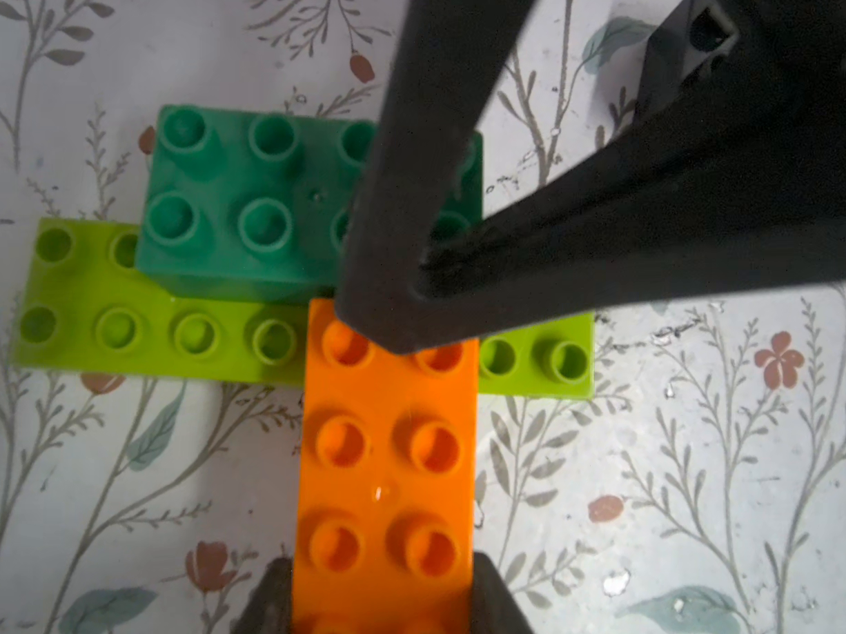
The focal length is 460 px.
The straight-line distance between the gripper tips and the oblong dark green studded brick at (x=243, y=213) is 0.074 m.
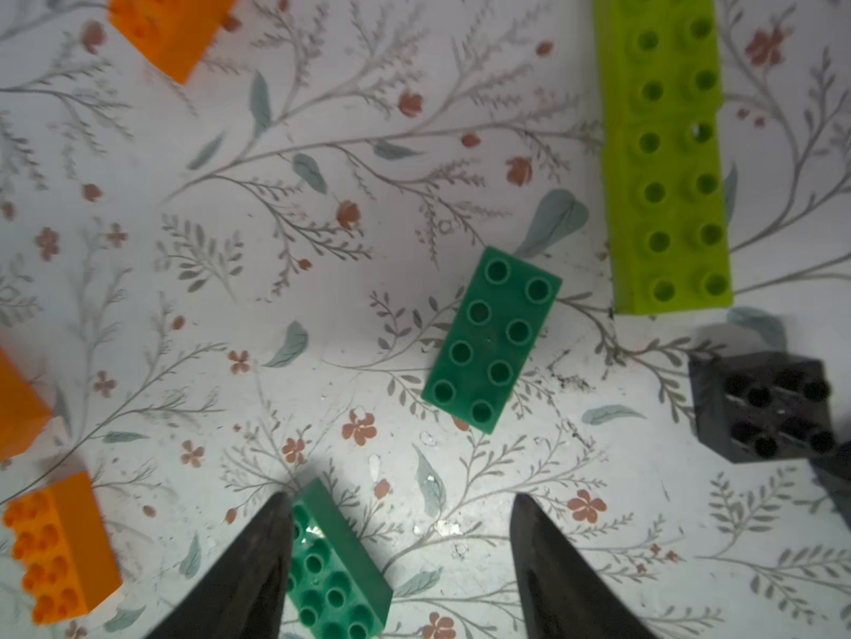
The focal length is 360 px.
The straight-line distance between the gripper tips and the dark green brick at (x=337, y=570) is 0.090 m.
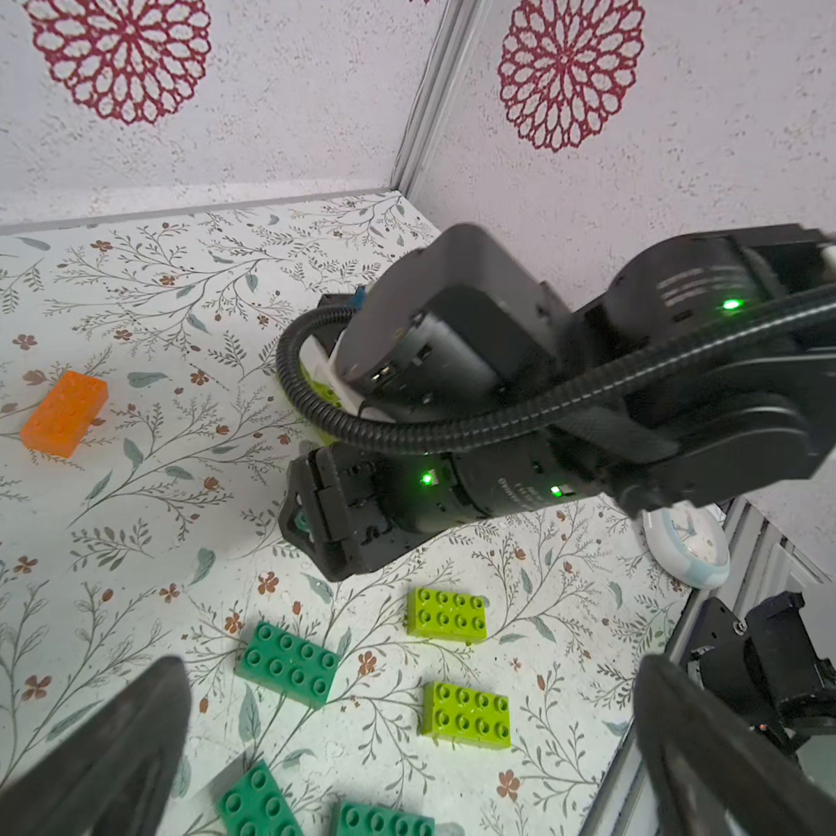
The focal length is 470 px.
The straight-line distance between the gripper tips and the lime brick at (x=466, y=713) is 0.297 m.
